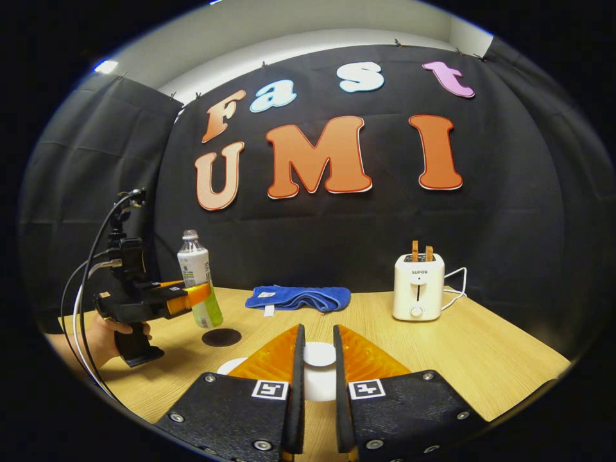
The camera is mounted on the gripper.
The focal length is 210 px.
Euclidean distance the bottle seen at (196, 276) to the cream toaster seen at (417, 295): 443 millimetres
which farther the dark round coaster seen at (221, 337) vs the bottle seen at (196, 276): the dark round coaster
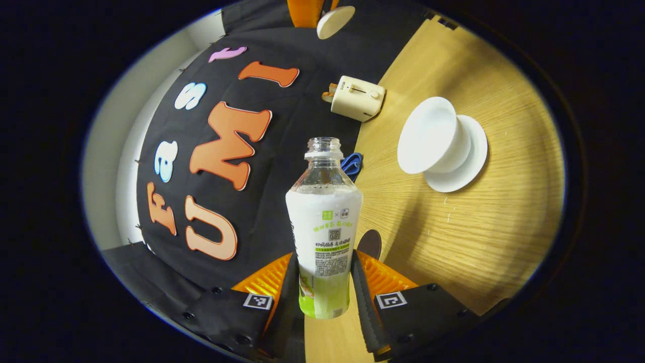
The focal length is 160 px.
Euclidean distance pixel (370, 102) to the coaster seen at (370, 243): 428 millimetres
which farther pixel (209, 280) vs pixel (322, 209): pixel (209, 280)
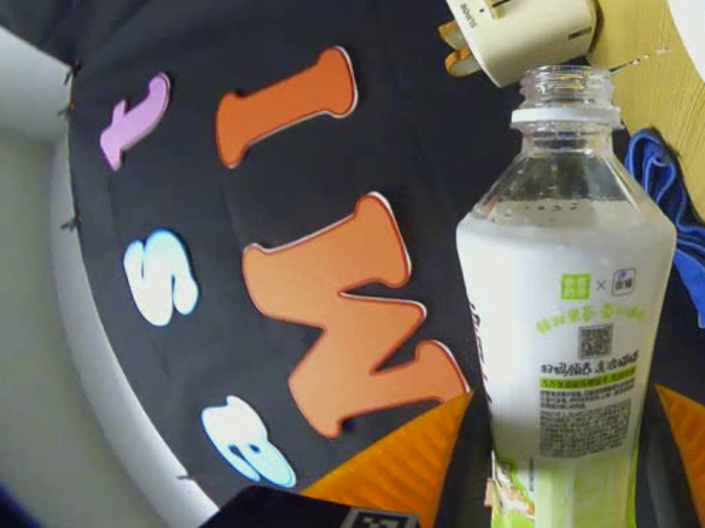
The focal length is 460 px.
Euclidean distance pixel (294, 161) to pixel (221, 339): 401 millimetres
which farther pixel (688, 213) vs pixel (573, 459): pixel (688, 213)
